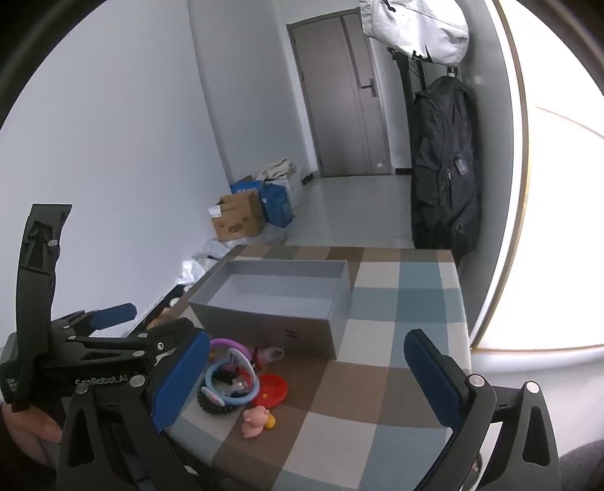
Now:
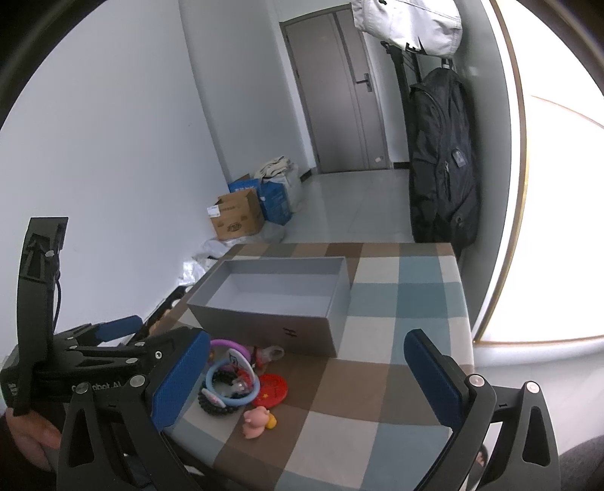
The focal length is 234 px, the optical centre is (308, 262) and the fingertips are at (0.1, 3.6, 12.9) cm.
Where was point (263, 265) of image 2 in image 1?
[265, 266]
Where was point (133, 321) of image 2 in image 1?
[126, 309]
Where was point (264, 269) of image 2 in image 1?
[265, 270]
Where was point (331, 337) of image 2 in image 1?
[332, 339]
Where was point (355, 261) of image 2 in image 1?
[355, 265]
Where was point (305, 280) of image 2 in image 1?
[304, 280]
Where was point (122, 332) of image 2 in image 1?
[115, 320]
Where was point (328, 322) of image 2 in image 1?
[329, 324]
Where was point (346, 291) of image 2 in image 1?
[347, 295]
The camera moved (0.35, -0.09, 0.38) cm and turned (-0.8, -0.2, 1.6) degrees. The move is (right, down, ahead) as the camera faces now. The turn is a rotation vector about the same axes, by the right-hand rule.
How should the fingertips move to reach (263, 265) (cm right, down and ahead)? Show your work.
In image 1: (265, 266)
Lens distortion: small
With the camera's turn undone = (265, 266) rotated by (0.8, 0.2, -1.6) degrees = (266, 264)
Shift in x = 266 - 263 = 3 px, too small to triangulate
Depth ≈ 31.1 cm
Right of the camera = (x - centre x) · depth / focal length = (263 - 308) · 31.1 / 234 = -6.0 cm
Down from the camera = (y - centre y) · depth / focal length = (265 - 262) · 31.1 / 234 = 0.4 cm
Offset = (right, down, depth) - fingertips = (-6.0, 0.4, 31.1) - (0.1, 3.6, 12.9) = (-6.1, -3.2, 18.2) cm
Between the fingers? no
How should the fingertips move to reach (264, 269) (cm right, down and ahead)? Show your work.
In image 1: (265, 270)
Lens distortion: small
With the camera's turn undone = (265, 270) rotated by (0.8, 0.2, -1.6) degrees = (266, 268)
Shift in x = 266 - 264 = 2 px, too small to triangulate
Depth ≈ 31.6 cm
Right of the camera ≈ -6.1 cm
Down from the camera ≈ 1.0 cm
Offset = (right, down, depth) - fingertips = (-6.1, 1.0, 31.6) - (0.1, 3.6, 12.9) = (-6.2, -2.6, 18.7) cm
Between the fingers? no
